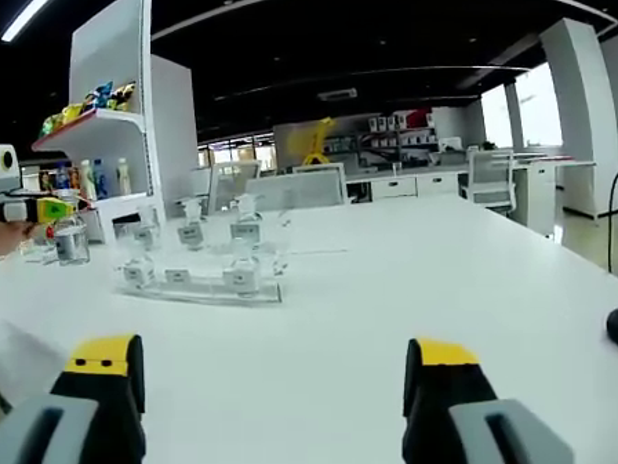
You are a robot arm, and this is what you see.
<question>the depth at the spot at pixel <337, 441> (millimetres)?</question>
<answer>about 178 mm</answer>
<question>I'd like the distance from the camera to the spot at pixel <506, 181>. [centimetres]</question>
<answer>about 214.0 cm</answer>
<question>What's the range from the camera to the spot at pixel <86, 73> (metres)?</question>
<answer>about 1.140 m</answer>
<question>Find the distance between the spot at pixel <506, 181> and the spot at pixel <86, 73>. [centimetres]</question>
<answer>about 327.4 cm</answer>
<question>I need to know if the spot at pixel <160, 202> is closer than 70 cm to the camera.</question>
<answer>no</answer>
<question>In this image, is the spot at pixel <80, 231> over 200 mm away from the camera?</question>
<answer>yes</answer>
